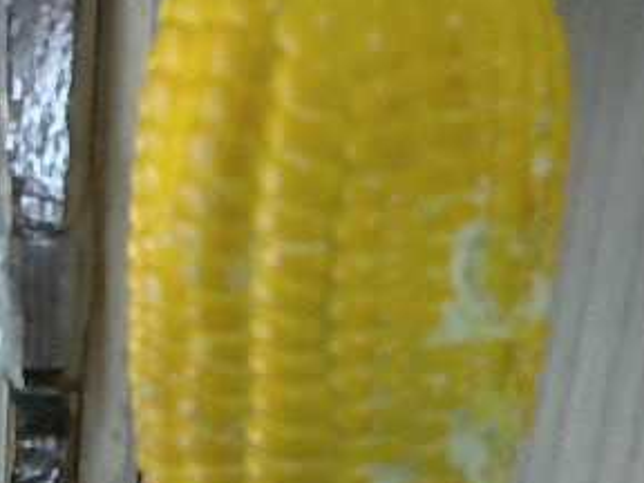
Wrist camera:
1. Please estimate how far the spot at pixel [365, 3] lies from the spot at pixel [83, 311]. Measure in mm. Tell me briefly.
Close to 72 mm.
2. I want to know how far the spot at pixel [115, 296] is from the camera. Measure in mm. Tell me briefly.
Depth: 180 mm.
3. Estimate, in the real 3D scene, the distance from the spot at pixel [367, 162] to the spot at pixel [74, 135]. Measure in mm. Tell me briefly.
Close to 59 mm.
